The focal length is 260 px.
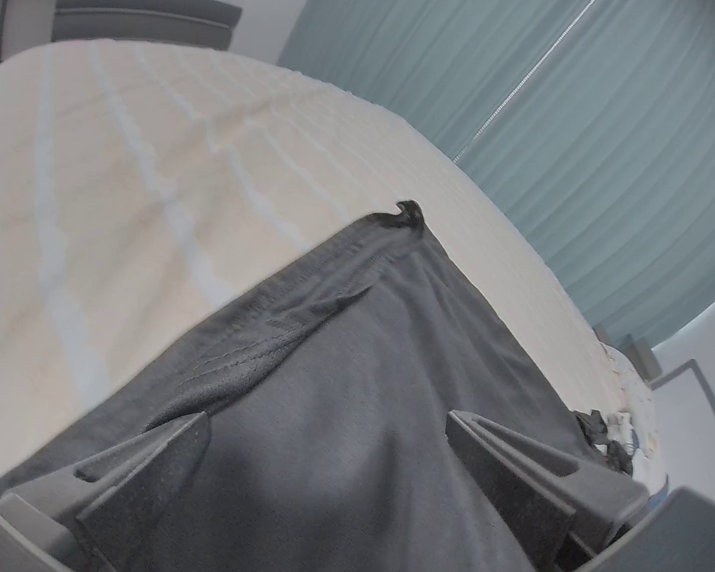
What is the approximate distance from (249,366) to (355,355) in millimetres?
63

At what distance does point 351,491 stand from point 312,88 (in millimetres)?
732

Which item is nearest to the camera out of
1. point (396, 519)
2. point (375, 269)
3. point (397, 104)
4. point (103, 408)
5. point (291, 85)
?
point (103, 408)

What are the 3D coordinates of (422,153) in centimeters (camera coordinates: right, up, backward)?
(21.2, 41.4, -75.7)

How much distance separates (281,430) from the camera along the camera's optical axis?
3.94 inches

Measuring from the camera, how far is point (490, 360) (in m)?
0.229

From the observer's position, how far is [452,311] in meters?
0.236

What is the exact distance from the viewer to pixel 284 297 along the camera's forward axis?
0.144 metres

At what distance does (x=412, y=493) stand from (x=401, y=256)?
18.8cm

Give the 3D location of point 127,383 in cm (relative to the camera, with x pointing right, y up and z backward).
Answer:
(-9.0, -3.9, -7.4)

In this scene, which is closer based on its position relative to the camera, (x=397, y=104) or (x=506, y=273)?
(x=506, y=273)

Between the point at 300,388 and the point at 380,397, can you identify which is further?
the point at 380,397

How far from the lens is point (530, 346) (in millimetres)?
343

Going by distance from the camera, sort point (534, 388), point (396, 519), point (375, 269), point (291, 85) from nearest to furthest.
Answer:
point (396, 519), point (375, 269), point (534, 388), point (291, 85)

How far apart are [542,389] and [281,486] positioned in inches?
12.63

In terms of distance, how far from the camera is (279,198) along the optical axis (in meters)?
0.200

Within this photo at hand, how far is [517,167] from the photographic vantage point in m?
1.245

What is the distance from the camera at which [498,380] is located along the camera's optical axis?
22.0cm

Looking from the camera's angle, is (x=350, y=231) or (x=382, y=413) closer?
(x=382, y=413)

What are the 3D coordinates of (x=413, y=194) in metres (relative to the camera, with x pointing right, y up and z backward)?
(0.093, 0.148, -0.408)

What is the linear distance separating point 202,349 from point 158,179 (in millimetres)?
125

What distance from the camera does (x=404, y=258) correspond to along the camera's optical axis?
0.242 meters

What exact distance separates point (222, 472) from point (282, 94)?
0.514 metres
